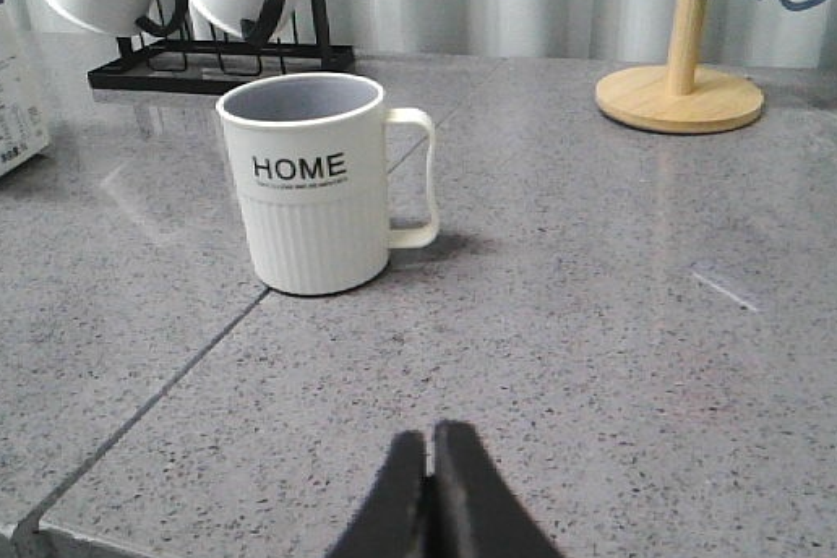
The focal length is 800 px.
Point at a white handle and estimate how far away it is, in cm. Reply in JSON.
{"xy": [401, 237], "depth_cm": 44.0}
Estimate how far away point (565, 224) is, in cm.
47.6
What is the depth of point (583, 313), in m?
0.39
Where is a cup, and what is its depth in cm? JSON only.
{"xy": [304, 135], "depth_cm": 36.8}
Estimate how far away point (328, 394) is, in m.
0.35
